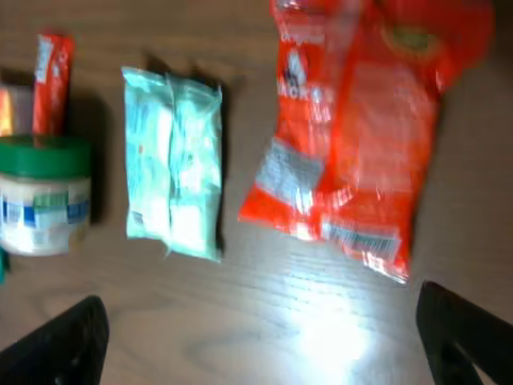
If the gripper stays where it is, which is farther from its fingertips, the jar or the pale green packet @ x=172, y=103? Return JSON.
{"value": "jar"}
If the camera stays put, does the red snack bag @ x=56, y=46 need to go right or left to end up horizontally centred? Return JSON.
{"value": "right"}
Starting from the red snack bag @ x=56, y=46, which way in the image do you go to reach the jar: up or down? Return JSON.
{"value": "down"}
